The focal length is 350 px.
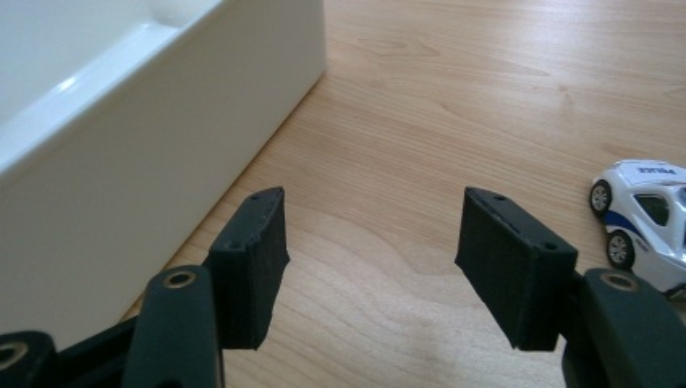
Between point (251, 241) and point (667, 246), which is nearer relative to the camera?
point (251, 241)

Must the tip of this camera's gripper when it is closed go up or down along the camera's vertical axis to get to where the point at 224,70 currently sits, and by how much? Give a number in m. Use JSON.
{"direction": "up", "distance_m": 0.060}

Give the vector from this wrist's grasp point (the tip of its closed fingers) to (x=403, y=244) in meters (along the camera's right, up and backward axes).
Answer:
(0.021, -0.018, -0.057)

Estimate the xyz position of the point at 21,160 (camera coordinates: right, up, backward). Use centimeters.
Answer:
(-8.6, 0.9, -9.3)

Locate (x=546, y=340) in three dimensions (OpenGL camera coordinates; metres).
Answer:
(0.043, -0.031, -0.074)

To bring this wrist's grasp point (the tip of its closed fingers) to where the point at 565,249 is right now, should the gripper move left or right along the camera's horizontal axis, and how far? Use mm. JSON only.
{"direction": "right", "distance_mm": 35}

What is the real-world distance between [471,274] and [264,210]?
57mm

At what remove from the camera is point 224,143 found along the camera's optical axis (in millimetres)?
172

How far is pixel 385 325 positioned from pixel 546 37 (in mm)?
231

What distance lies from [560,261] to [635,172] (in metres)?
0.128

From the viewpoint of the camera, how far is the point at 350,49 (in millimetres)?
260

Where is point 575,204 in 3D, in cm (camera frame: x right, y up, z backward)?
(11.5, -0.5, -17.3)

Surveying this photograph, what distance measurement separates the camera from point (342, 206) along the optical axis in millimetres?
184

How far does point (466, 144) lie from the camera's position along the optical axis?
0.200m

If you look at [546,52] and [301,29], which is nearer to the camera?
[301,29]

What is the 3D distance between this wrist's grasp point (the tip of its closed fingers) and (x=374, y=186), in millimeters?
78

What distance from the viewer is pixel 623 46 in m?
0.236

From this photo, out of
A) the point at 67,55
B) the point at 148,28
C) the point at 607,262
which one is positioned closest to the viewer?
the point at 607,262

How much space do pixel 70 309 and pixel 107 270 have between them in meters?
0.017

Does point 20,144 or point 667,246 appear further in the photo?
point 20,144

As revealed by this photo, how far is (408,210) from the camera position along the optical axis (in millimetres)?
179

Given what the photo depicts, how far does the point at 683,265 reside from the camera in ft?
0.415

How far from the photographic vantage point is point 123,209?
133 mm

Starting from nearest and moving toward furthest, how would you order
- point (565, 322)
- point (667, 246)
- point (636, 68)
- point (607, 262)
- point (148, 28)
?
point (565, 322), point (667, 246), point (607, 262), point (636, 68), point (148, 28)

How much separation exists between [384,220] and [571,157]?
109mm

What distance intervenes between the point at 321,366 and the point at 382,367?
0.081 feet

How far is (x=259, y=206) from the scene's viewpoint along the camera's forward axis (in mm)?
90
